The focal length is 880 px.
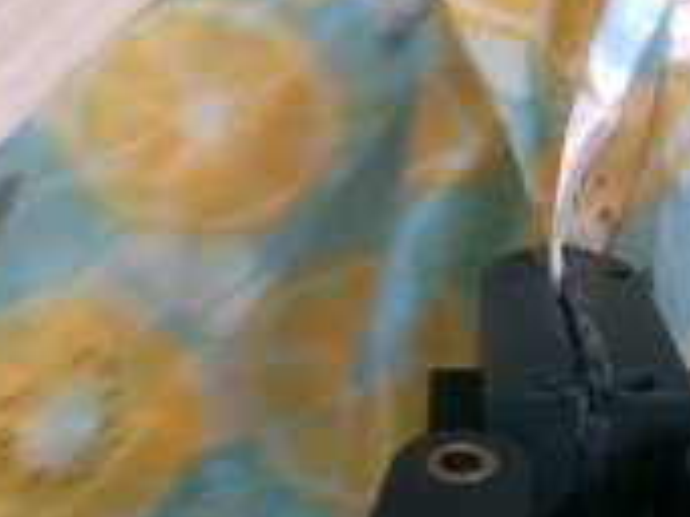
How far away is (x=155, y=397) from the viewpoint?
0.16m

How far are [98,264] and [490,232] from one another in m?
0.07

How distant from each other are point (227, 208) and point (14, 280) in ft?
0.13

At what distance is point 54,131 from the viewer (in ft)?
0.57

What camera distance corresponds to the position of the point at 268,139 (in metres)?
0.18

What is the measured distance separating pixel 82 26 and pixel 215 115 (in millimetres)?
46

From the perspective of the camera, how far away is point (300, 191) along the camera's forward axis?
0.17m

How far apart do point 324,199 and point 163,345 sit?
0.133 feet

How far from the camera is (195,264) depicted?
17.0 centimetres

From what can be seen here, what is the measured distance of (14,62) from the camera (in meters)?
0.20

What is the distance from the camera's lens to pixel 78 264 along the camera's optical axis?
0.17 meters

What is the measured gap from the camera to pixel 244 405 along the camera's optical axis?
6.45 inches

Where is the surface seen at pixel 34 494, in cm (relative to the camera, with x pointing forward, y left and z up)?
(16.2, 5.3, -4.1)

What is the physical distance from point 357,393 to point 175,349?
0.03 metres

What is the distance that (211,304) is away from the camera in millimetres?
169

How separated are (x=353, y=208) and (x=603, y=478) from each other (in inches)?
4.12

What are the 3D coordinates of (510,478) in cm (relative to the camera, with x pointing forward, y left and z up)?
(6.8, -1.3, -1.7)

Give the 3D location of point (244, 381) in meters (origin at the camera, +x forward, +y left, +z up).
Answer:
(0.165, 0.018, -0.023)
